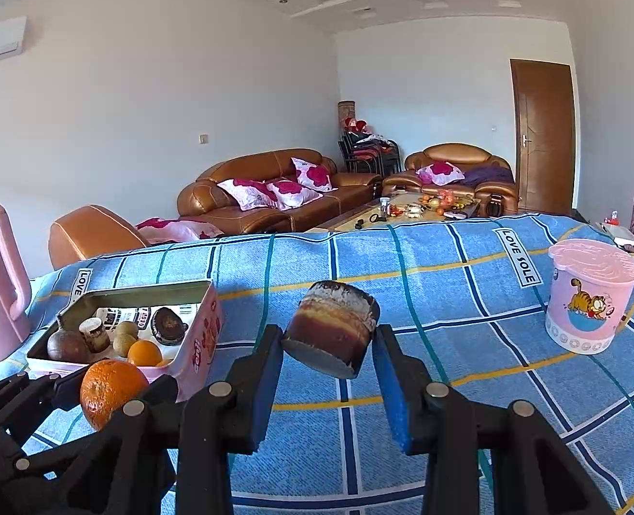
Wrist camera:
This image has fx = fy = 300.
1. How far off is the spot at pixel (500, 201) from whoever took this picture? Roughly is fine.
2.58 m
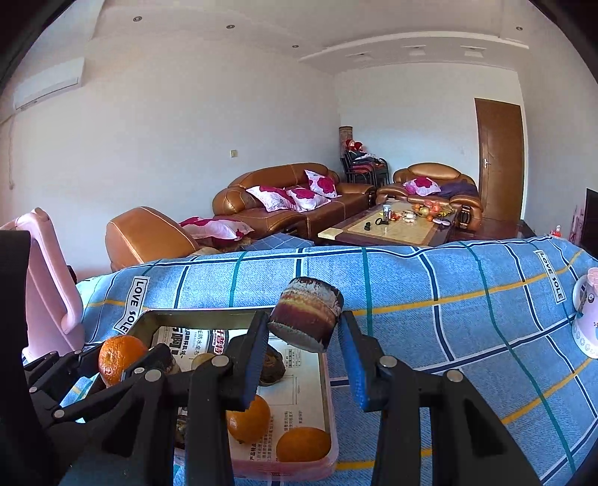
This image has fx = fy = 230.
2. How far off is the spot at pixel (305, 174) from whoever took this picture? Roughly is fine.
2.96 m
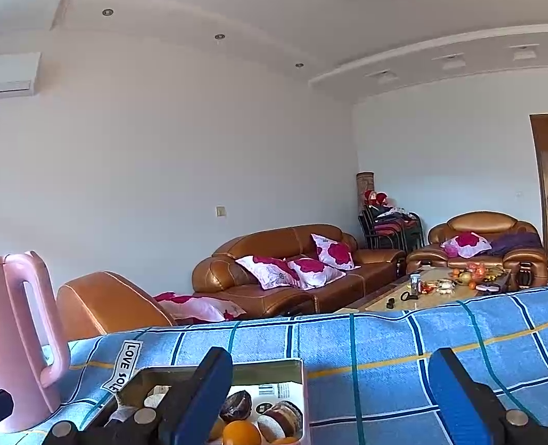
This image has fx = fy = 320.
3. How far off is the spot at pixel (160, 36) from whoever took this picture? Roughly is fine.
2.55 m
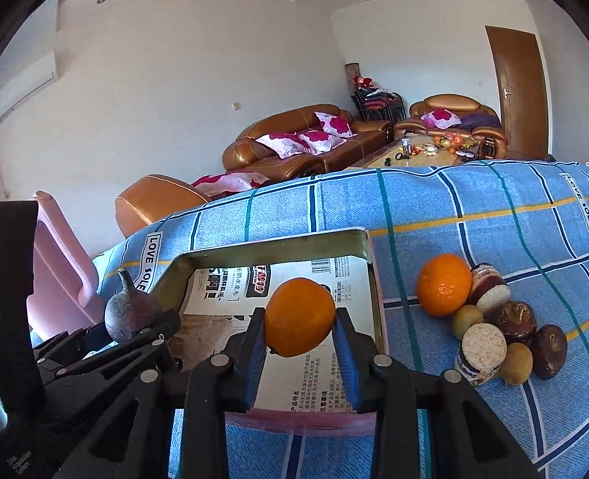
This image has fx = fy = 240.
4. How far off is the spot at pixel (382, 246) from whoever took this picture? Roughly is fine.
0.22 m
